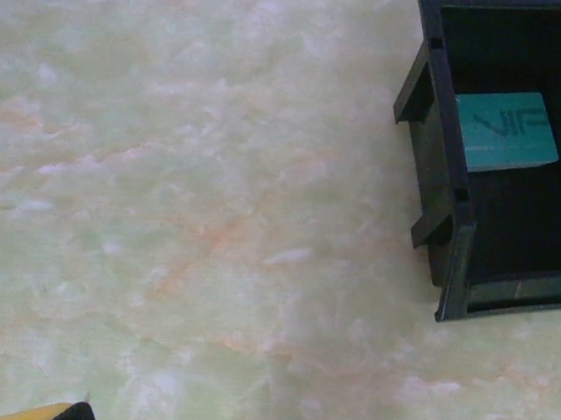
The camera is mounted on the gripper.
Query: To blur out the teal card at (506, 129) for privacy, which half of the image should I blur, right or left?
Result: right
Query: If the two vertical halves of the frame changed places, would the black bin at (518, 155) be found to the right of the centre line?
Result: no
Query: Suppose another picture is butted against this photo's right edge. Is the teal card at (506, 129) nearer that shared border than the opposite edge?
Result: yes
